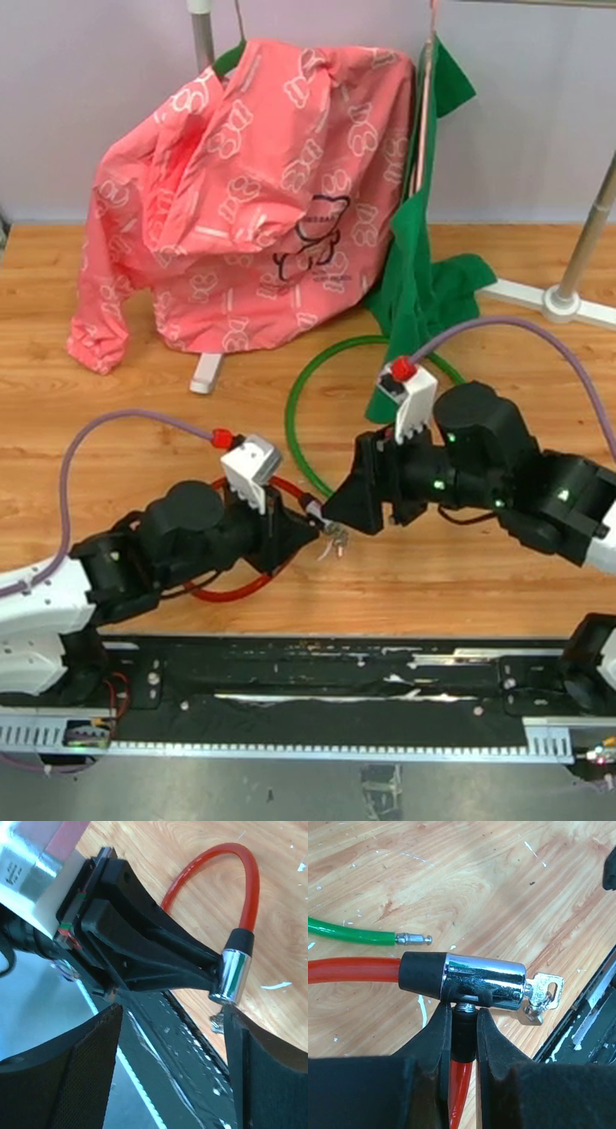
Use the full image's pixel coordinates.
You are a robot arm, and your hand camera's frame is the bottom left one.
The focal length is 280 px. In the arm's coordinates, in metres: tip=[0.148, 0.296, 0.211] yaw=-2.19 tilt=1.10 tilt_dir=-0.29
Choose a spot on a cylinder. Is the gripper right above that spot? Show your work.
Cylinder: pixel (233, 975)
Where the gripper would land: (272, 1010)
Offset right in the image ≈ 0.007 m, after correcting for the viewing angle (in raw pixels, the point is left of the landing spot)
Offset up in the image ≈ 0.026 m
Image right, in the arm's axes = (cos(yaw), sin(yaw)) = (cos(-2.19), sin(-2.19)) = (-0.580, -0.814)
Image up, in the arm's axes = (-sin(yaw), cos(yaw)) = (0.814, -0.580)
Move = offset right × image right + offset up × image up = 0.007 × (-0.580, -0.814) + 0.026 × (0.814, -0.580) = (0.017, -0.021) m
Goal = tip + move = (0.148, 0.296) + (0.017, -0.021) = (0.165, 0.275) m
Distance to move = √(0.017² + (-0.021)²) = 0.027 m
Lined up (within 0.02 m)? 0.027 ≥ 0.02, so no
